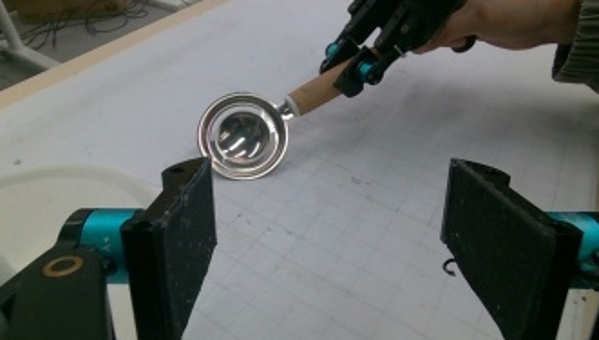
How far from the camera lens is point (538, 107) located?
0.397 metres

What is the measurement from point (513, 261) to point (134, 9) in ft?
8.143

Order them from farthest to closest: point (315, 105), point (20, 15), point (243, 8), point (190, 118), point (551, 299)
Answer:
point (20, 15), point (243, 8), point (190, 118), point (315, 105), point (551, 299)

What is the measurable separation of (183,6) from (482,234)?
7.685 ft

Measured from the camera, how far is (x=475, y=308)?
9.21 inches

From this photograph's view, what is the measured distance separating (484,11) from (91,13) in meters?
2.305

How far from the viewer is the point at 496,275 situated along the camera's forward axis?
8.2 centimetres

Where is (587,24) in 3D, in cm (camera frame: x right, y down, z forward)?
(22.8, -11.6, 31.1)

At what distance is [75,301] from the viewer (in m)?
0.055

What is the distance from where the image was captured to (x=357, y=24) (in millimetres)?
339

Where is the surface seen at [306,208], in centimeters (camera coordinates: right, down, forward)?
(0.5, 2.8, 28.8)

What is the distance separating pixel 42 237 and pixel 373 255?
8.51 inches

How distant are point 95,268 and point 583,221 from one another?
8.9 cm

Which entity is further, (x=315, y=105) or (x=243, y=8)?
(x=243, y=8)

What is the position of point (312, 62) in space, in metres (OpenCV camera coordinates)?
(0.014, -0.125, 0.455)

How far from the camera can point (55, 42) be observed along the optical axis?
1.854 metres

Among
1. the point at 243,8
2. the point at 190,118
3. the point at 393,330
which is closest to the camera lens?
the point at 393,330

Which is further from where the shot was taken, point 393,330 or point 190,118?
point 190,118

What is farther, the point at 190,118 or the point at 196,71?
the point at 196,71

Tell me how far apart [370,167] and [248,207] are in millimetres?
105

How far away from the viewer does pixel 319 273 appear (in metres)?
0.248

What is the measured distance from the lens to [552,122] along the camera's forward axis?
37.8 centimetres

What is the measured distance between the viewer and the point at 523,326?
2.88 inches
